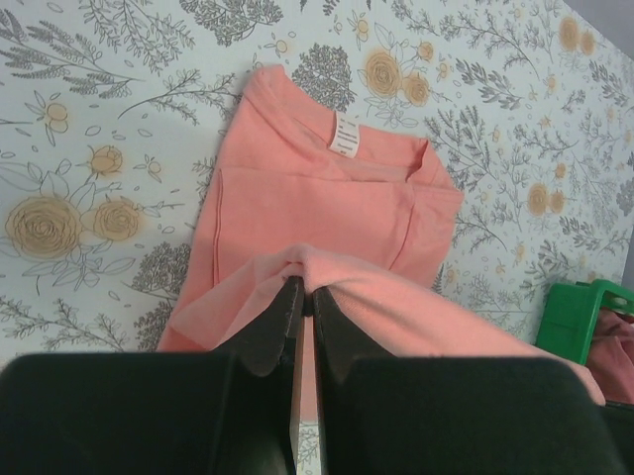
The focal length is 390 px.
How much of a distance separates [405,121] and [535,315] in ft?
1.017

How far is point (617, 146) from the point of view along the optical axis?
0.538 m

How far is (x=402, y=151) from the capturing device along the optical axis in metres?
0.359

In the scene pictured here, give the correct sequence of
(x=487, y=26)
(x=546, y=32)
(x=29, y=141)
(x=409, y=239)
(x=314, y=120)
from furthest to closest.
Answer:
(x=546, y=32) → (x=487, y=26) → (x=409, y=239) → (x=314, y=120) → (x=29, y=141)

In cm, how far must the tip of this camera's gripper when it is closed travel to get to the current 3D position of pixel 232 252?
14.9

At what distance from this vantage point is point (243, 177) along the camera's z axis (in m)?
0.292

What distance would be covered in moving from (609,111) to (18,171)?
2.178ft

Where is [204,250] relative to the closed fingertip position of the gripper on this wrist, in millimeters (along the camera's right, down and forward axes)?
(-74, -11, 130)

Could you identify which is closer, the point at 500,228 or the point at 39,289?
the point at 39,289

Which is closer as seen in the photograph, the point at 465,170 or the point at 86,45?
the point at 86,45

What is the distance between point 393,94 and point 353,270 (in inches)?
10.13

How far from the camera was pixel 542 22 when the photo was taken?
438 millimetres

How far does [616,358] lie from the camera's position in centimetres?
42.6

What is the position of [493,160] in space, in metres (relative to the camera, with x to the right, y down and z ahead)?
(0.202, -0.088, 0.422)

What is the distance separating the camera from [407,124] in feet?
1.190

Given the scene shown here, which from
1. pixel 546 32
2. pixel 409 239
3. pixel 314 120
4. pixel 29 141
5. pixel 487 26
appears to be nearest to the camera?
pixel 29 141

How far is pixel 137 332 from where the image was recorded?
271 mm

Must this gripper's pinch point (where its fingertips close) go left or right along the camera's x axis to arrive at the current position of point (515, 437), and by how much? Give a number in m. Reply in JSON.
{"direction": "right", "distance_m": 0.017}

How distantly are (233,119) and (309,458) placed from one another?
0.299m

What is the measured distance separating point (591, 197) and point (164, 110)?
1.791 feet

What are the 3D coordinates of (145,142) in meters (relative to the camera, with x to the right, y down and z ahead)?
(-0.111, -0.066, 0.261)

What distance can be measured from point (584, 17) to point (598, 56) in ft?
0.182

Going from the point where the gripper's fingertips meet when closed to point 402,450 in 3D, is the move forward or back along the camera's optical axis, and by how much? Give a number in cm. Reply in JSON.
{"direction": "back", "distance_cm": 11.5}

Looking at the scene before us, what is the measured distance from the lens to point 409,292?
166 millimetres

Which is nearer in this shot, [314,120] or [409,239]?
[314,120]

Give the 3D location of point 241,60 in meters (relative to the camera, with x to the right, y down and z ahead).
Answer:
(-0.050, -0.133, 0.285)

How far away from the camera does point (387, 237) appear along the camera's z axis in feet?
1.144
